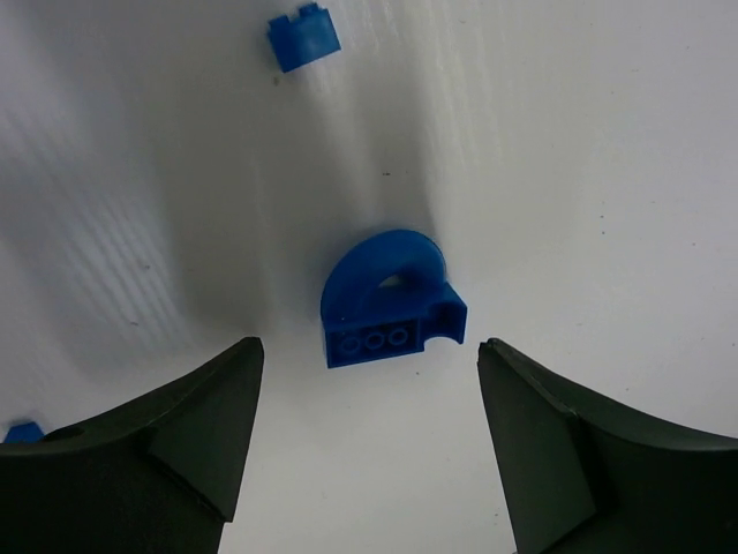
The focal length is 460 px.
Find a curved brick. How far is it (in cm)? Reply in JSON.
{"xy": [386, 301], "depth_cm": 14.8}
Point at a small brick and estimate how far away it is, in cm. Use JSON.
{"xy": [303, 37], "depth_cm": 10.8}
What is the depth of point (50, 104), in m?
0.105
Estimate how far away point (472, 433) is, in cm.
21.6
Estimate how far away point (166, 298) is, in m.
0.138
